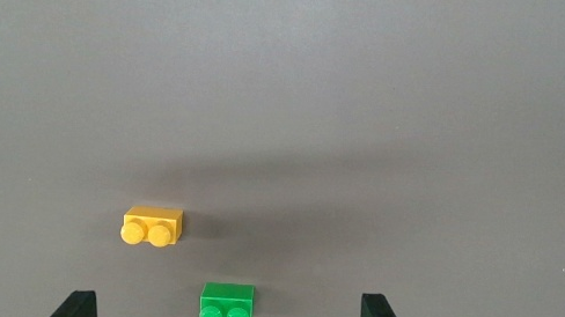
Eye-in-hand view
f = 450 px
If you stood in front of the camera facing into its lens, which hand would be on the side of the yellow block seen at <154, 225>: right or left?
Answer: Right.
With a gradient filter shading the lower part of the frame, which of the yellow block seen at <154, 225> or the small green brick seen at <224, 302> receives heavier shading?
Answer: The small green brick.
